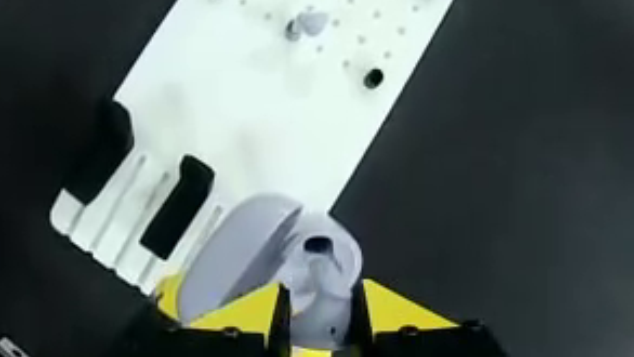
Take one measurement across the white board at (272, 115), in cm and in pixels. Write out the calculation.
Actual span ≈ 15.8 cm
Endpoints: (152, 39), (355, 168)
Span in pixels = √((355 − 152)² + (168 − 39)²) = 241 px
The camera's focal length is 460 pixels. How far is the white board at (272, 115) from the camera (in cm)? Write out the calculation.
Depth = focal length × actual span ÷ span in pixels = 460 × 15.8 ÷ 241 = 30.2 cm
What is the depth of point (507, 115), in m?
0.311
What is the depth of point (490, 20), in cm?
31.5
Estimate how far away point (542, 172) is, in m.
0.311
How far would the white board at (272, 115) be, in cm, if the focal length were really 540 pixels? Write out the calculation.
Depth = focal length × actual span ÷ span in pixels = 540 × 15.8 ÷ 241 = 35.4 cm
